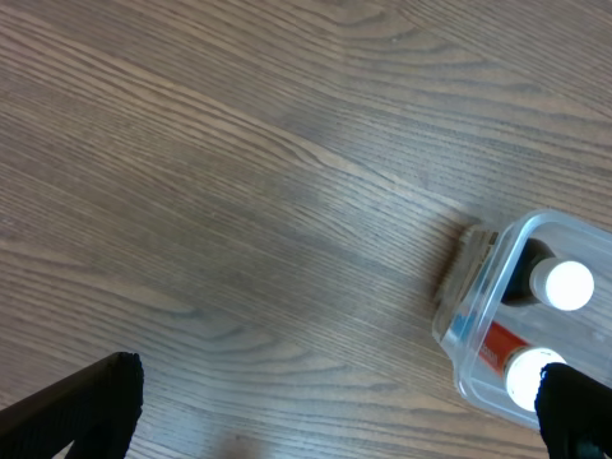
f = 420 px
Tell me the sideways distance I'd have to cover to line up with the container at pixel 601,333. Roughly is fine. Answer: 236 mm to the right
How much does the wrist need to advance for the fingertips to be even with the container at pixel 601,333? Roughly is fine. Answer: 221 mm
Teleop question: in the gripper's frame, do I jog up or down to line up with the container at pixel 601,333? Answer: down
